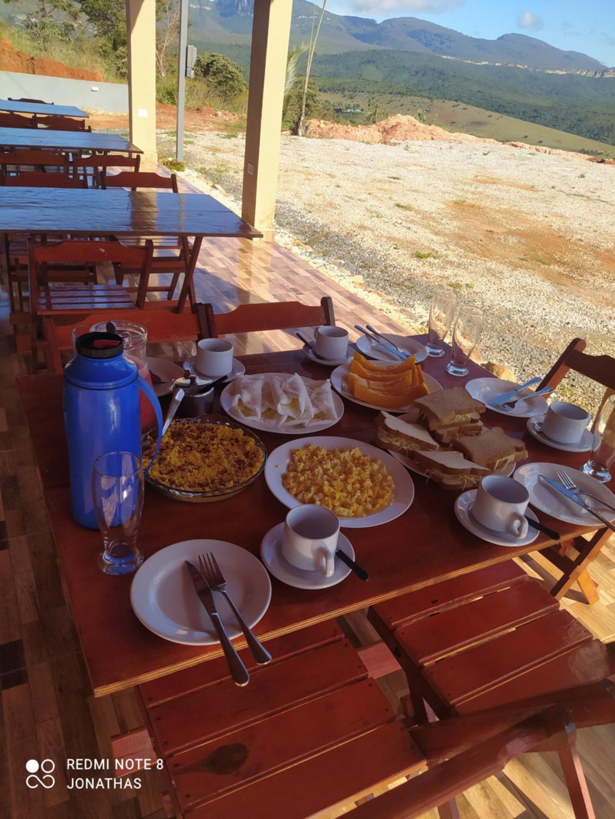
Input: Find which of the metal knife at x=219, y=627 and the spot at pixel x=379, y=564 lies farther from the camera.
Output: The spot at pixel x=379, y=564.
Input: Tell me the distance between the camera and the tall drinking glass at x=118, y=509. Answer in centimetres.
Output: About 94.8cm.
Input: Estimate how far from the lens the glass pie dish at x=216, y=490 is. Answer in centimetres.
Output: About 108.7cm.
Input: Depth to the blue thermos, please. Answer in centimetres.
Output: About 96.1cm.
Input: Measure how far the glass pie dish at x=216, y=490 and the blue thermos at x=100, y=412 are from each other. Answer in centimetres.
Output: About 23.0cm.
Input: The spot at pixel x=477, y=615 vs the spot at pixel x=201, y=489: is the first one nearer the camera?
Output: Nope.
